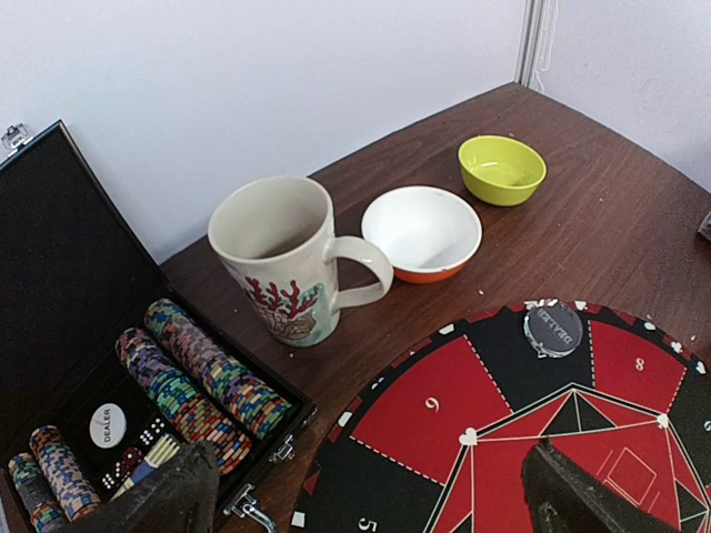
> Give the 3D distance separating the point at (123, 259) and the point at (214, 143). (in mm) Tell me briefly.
Roughly 170 millimeters.
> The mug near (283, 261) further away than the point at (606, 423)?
no
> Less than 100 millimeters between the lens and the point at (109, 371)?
no
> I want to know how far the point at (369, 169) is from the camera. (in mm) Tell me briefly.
Estimated at 509 millimeters.
